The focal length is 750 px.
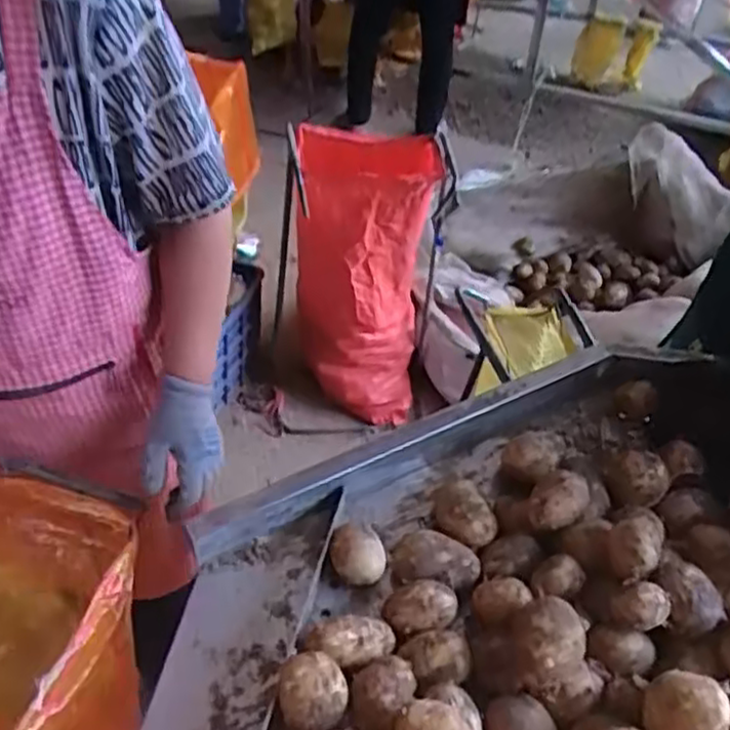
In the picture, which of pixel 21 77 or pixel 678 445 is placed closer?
pixel 21 77

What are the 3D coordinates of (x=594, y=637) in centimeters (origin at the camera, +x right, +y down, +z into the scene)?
(19.5, 23.2, 63.9)

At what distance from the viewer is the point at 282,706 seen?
0.60m

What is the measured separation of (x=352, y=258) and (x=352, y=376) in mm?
329

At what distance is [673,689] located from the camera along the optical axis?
0.58m

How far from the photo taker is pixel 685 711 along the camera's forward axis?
1.836 feet

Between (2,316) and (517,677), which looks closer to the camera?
(517,677)

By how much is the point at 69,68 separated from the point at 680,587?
66.9cm

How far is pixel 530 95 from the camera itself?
8.804ft

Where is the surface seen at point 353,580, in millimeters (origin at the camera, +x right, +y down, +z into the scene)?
(-11, 205, 713)

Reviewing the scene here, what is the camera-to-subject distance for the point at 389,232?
156.8 centimetres

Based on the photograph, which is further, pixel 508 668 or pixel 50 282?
pixel 50 282

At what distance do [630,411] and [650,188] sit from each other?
1.39m

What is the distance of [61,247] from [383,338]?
1.11m

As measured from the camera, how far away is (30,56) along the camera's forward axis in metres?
0.61

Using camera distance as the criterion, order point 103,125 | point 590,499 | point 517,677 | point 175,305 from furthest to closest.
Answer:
1. point 175,305
2. point 590,499
3. point 103,125
4. point 517,677

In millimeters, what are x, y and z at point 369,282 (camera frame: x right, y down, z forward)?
(10, -184, 1679)

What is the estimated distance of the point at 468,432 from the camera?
84.6 cm

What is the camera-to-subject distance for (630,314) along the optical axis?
1714 millimetres

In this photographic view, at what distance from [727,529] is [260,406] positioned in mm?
1251

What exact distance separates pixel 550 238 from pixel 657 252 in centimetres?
29.6

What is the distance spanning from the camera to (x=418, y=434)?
2.679 feet

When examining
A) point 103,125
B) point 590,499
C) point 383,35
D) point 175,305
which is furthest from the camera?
point 383,35
